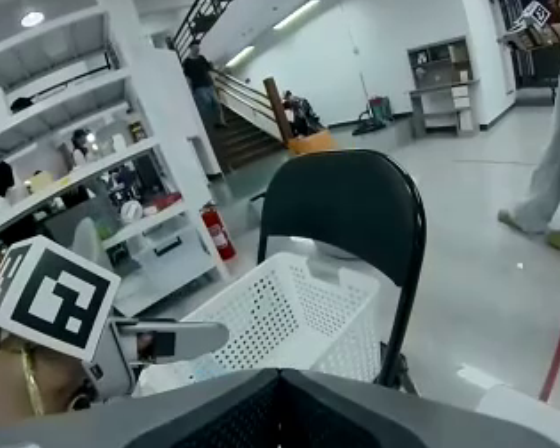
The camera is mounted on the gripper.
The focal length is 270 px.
Who's closer to the camera, the point at x=409, y=128 or the point at x=107, y=272?
Options: the point at x=409, y=128 | the point at x=107, y=272
the point at x=107, y=272
Distance of the point at x=326, y=57 from the lens?
Options: 43.69 m | 20.42 m | 9.54 m | 4.46 m
4.46 m
I'd like the distance from the camera to the point at x=312, y=347.
Options: 0.56 m | 1.14 m
0.56 m
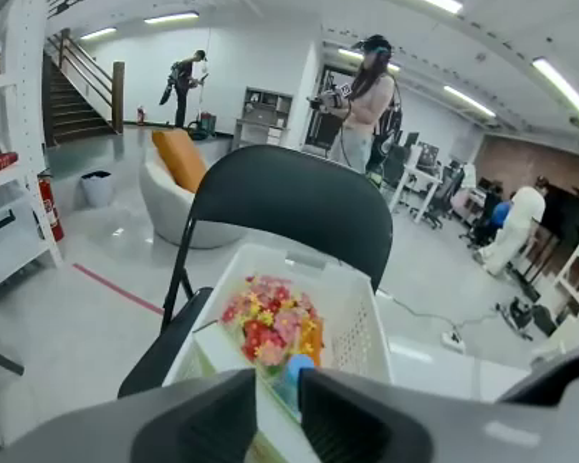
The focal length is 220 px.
Who's closer to the camera, the point at x=320, y=217 or the point at x=176, y=149?
Options: the point at x=176, y=149 | the point at x=320, y=217
the point at x=320, y=217
Distance of the point at x=427, y=161 from the lens?
Options: 2.84 m | 1.44 m
2.84 m
I'd like the distance from the camera to the point at x=429, y=101.
Options: 4.57 m | 9.86 m | 2.12 m | 0.98 m
4.57 m
